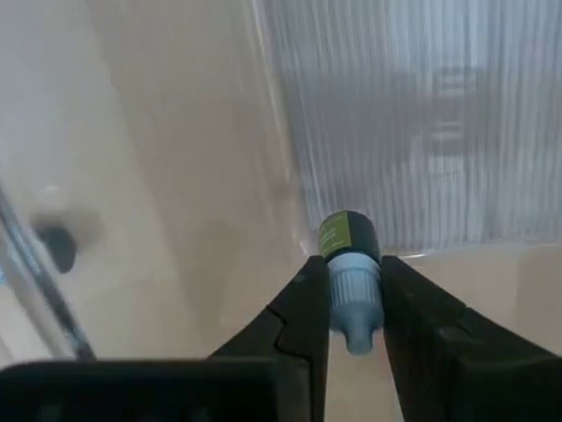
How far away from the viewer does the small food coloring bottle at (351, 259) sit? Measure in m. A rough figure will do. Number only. 0.10
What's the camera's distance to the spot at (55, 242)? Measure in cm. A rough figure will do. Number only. 17
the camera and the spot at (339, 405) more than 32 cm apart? No
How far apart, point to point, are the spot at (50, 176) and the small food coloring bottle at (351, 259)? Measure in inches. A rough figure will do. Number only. 5
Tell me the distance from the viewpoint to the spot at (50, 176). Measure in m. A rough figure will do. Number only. 0.16
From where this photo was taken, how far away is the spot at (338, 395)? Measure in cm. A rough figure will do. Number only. 19
